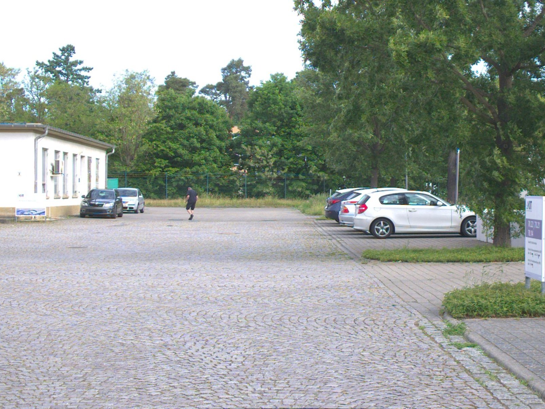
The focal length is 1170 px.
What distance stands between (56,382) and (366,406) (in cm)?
257

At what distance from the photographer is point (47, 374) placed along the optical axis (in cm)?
957

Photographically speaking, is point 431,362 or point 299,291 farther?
point 299,291

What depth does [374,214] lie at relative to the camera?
113 ft

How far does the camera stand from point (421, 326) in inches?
494

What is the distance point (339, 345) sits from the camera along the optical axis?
11.1m

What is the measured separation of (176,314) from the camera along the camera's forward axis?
13.8 meters

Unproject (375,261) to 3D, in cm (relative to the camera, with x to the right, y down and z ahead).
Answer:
(209, 115, 2356)

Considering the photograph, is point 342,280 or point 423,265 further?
point 423,265

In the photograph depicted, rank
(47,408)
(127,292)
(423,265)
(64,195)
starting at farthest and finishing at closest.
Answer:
(64,195), (423,265), (127,292), (47,408)

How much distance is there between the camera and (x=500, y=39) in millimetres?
21485

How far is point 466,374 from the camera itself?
9.37 metres

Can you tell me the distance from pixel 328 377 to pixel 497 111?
18222 mm

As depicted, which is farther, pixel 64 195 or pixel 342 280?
pixel 64 195

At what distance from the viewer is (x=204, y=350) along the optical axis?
426 inches

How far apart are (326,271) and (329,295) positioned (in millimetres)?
4374

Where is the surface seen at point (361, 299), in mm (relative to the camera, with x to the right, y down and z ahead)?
(1210, 1268, 15758)

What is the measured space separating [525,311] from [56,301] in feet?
20.1

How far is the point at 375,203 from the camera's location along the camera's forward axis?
3426 cm

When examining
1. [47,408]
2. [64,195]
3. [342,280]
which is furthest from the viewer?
[64,195]

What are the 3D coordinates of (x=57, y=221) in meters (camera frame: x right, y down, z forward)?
(-8.73, 0.66, 47.48)

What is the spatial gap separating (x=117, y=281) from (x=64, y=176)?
38797 millimetres

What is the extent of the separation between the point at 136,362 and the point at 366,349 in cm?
221
